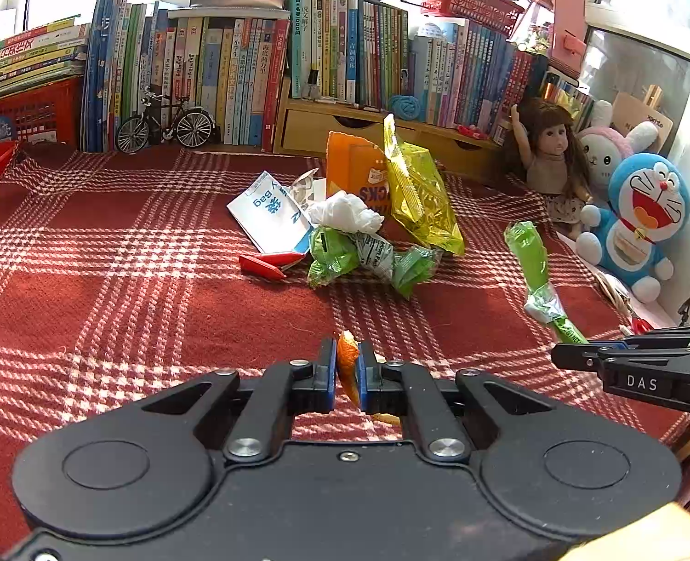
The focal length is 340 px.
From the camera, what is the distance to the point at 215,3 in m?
0.395

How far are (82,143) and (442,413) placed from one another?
25.80 inches

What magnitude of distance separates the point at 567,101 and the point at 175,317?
77.8 cm

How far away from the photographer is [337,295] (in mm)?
304

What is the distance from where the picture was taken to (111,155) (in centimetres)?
42.8

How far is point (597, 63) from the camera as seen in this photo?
62.6 centimetres

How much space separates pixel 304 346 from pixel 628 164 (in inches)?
23.29

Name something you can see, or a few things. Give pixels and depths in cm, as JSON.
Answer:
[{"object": "orange peel", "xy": [349, 370], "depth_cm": 12.9}, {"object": "red plaid cloth", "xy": [121, 297], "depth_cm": 24.2}, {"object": "model bicycle", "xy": [165, 122], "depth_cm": 48.1}]

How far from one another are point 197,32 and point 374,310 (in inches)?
20.37

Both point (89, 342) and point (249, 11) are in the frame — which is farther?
point (249, 11)

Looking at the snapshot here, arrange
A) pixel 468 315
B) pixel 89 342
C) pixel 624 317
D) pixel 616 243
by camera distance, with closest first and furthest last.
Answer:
pixel 89 342
pixel 468 315
pixel 624 317
pixel 616 243

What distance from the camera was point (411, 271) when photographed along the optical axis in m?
0.298

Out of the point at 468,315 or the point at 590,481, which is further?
the point at 468,315

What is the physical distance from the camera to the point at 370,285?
0.322 metres

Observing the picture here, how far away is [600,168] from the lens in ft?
1.703

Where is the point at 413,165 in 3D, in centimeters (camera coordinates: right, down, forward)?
(7.0, -11.8, 33.5)

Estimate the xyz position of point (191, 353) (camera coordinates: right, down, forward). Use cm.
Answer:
(-10.9, 5.3, 22.3)

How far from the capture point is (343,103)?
1.833 ft
